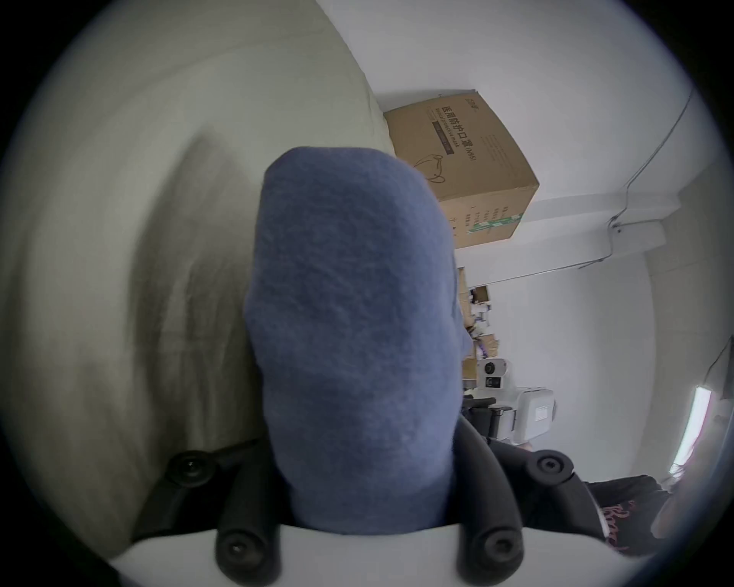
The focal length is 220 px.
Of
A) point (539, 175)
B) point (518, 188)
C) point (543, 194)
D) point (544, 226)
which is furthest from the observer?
point (544, 226)

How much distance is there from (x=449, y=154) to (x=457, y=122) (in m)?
0.210

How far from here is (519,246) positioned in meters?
2.646

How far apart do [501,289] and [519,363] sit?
1.102 m

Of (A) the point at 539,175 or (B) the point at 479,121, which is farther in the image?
(A) the point at 539,175

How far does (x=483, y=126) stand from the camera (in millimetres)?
632

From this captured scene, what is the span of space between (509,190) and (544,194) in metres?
1.705

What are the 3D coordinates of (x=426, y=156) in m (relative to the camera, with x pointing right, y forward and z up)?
(0.226, 0.710, 0.529)

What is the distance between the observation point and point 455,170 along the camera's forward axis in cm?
66.2

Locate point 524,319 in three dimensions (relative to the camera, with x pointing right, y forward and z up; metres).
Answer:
(2.222, 2.554, -0.357)

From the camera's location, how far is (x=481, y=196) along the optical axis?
638 millimetres

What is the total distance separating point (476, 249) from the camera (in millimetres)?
2889

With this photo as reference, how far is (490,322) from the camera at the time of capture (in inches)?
107.67

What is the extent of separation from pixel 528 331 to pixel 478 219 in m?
2.623

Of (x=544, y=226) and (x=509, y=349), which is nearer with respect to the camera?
(x=544, y=226)

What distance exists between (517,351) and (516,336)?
0.696ft

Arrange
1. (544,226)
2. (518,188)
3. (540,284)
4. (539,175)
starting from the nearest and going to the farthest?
1. (518,188)
2. (539,175)
3. (544,226)
4. (540,284)

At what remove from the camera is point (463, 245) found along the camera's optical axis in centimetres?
106.7

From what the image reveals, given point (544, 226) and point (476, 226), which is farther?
point (544, 226)

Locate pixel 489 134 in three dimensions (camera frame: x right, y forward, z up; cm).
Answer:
(48.6, 62.1, 63.7)

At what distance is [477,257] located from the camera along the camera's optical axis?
287.3 centimetres

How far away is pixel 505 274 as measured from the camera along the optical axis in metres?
2.697

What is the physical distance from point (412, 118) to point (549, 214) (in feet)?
6.735
